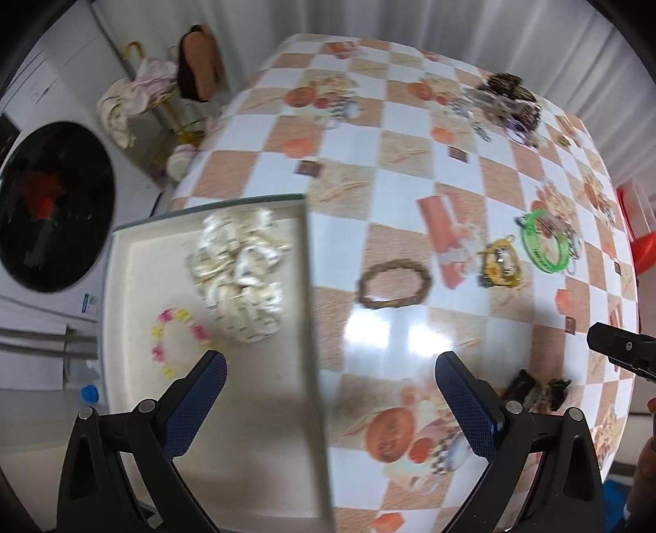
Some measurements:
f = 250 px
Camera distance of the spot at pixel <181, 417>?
6.5 cm
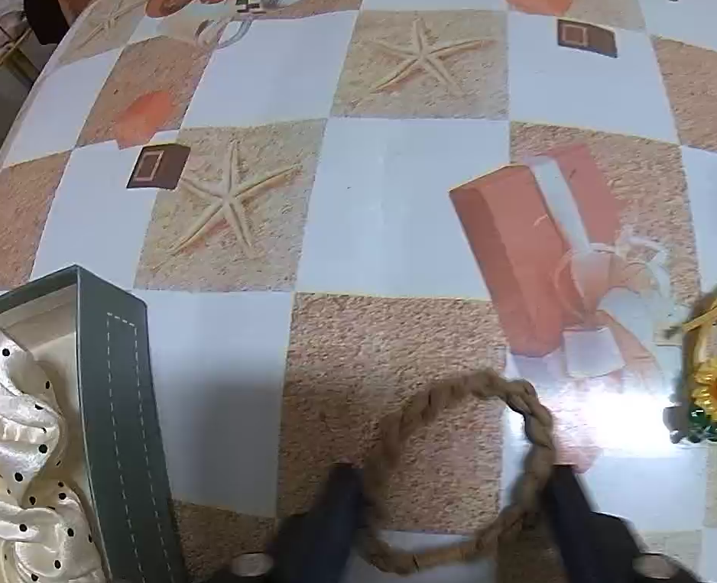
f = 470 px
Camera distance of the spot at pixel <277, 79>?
17.5 cm
